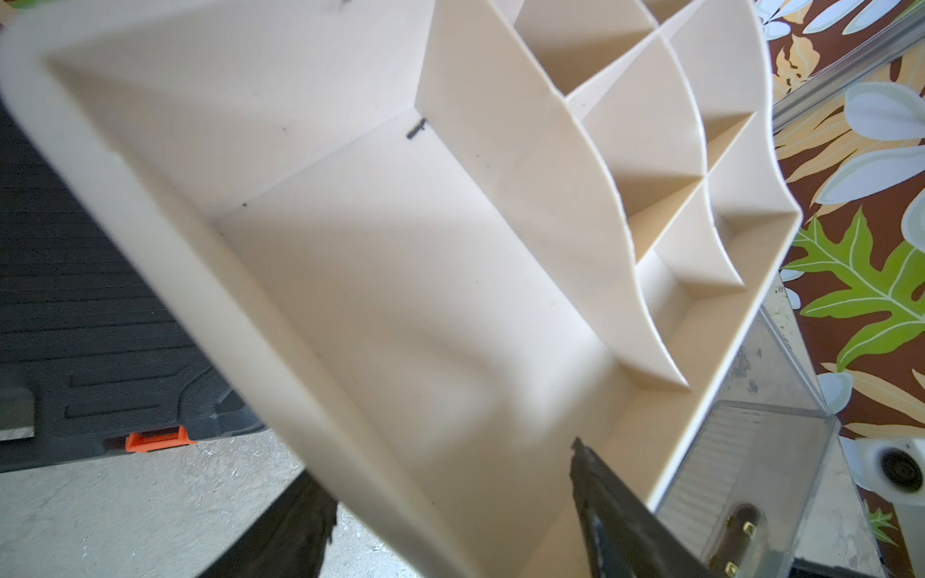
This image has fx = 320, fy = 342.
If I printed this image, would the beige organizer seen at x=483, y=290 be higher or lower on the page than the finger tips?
Higher.
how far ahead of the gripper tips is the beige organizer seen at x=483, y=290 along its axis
Approx. 0.042 meters.
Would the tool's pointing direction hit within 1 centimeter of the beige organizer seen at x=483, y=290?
Nope.
